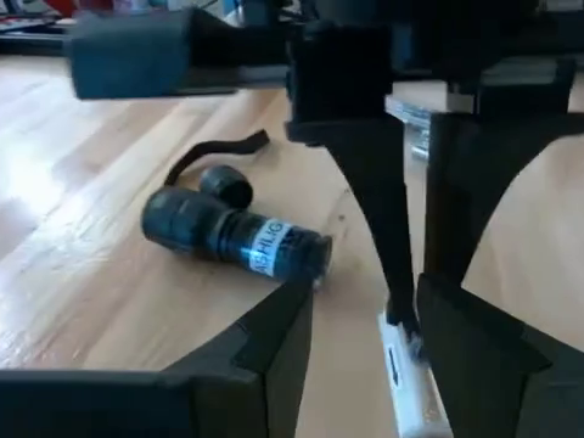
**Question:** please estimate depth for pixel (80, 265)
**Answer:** approx. 22.1 centimetres

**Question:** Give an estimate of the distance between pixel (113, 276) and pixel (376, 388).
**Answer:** approx. 14.5 centimetres

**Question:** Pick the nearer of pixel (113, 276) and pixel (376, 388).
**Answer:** pixel (376, 388)

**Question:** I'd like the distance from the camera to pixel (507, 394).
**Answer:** approx. 6.0 centimetres

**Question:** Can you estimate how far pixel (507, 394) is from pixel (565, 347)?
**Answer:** approx. 1.3 centimetres

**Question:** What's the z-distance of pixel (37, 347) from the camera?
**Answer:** approx. 18.3 centimetres

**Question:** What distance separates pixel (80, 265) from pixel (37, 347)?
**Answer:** approx. 5.0 centimetres

